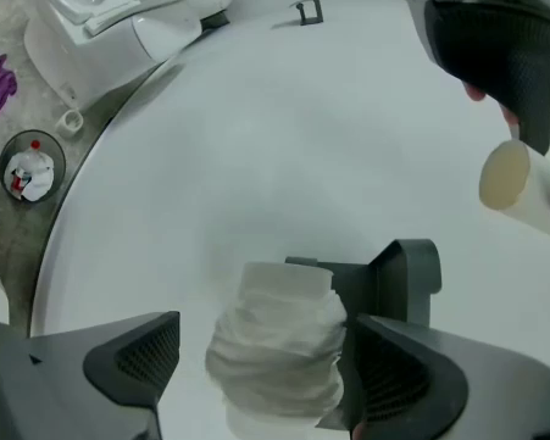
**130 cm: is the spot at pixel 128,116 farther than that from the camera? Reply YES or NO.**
NO

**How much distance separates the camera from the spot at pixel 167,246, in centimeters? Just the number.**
23.8

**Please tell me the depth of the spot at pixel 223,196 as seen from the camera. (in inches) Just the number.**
9.6

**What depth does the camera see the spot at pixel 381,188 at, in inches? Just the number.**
7.5

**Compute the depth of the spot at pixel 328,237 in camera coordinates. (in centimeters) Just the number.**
18.8

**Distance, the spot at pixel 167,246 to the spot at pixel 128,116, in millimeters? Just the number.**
700

